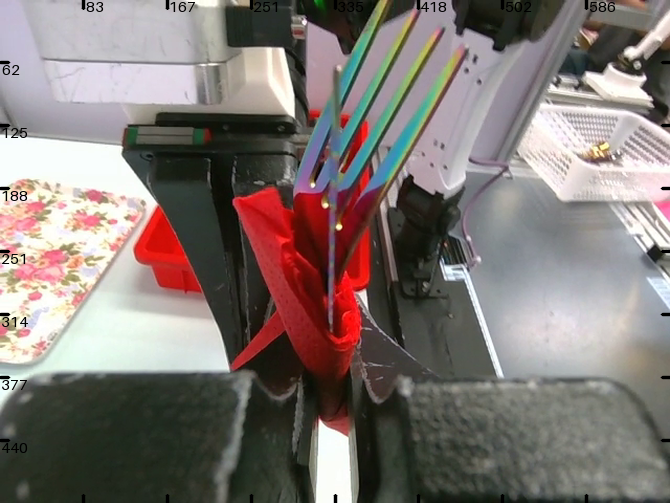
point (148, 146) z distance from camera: 14.5 cm
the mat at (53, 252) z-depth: 56.7 cm
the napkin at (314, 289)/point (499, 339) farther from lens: point (499, 339)
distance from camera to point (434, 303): 59.6 cm
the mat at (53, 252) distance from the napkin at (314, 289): 62.0 cm
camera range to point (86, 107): 79.3 cm
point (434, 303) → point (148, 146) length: 50.9 cm
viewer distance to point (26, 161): 69.5 cm
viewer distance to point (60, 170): 69.1 cm
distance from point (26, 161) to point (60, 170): 6.2 cm
